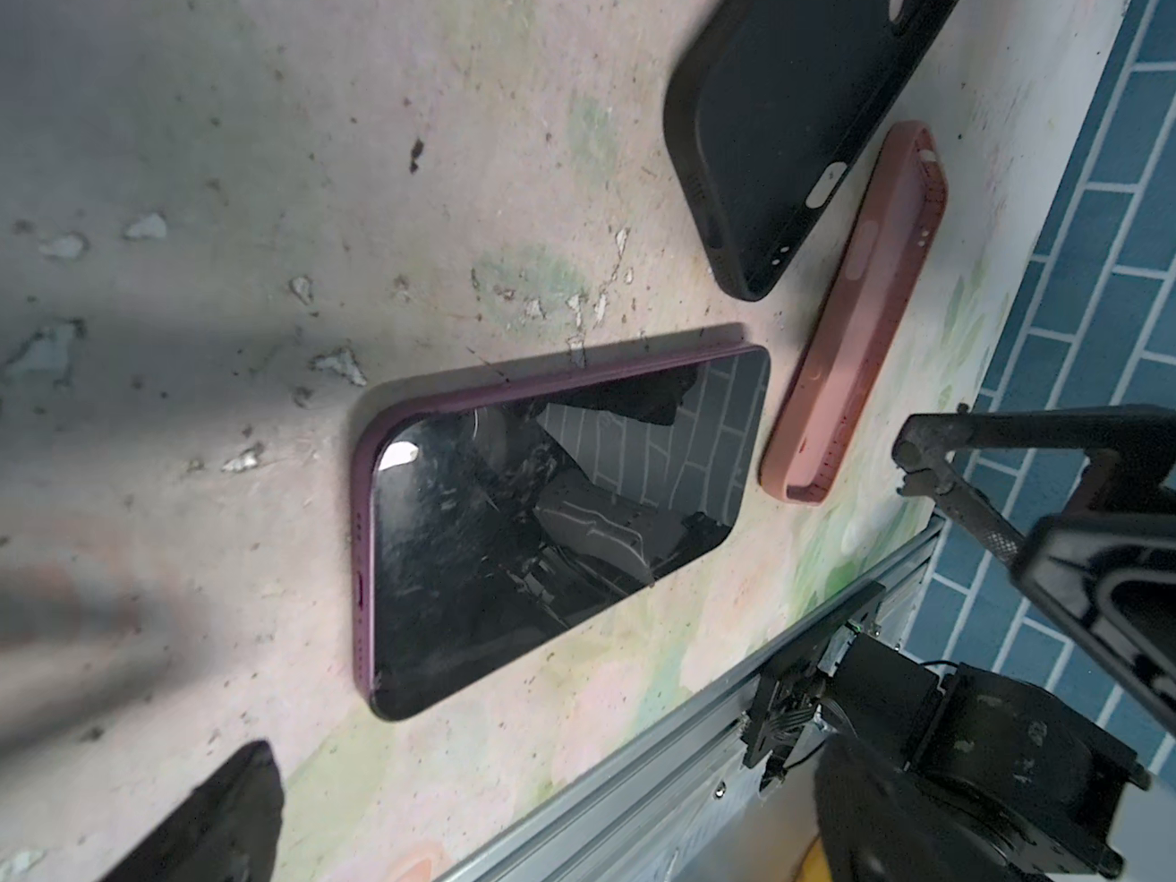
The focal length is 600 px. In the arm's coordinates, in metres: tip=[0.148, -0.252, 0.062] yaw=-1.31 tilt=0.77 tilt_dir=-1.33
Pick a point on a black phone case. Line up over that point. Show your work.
Black phone case: pixel (796, 65)
Spot straight below the gripper: (381, 603)
Offset right in the image ≈ 0.149 m
Offset up in the image ≈ 0.092 m
Image right, in the arm's axes = (cos(yaw), sin(yaw)) = (cos(-1.31), sin(-1.31)) = (0.258, -0.966)
Image up, in the arm's axes = (-sin(yaw), cos(yaw)) = (0.966, 0.258)
Move = offset right × image right + offset up × image up = 0.149 × (0.258, -0.966) + 0.092 × (0.966, 0.258) = (0.127, -0.120) m
Target = tip + move = (0.148, -0.252) + (0.127, -0.120) = (0.275, -0.372) m
Distance to move = √(0.127² + (-0.120)²) = 0.175 m
Lined up before the move (within 0.02 m)? 0.175 ≥ 0.02, so no
